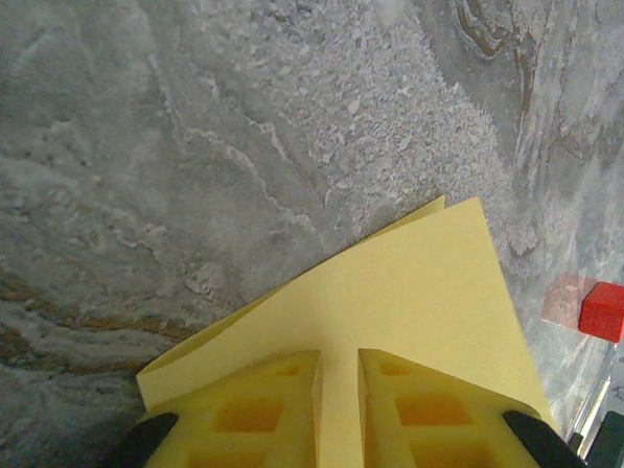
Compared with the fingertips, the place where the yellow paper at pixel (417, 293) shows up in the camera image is higher.
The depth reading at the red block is 13 inches.
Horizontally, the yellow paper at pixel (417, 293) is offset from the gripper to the right.
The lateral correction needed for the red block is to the right.
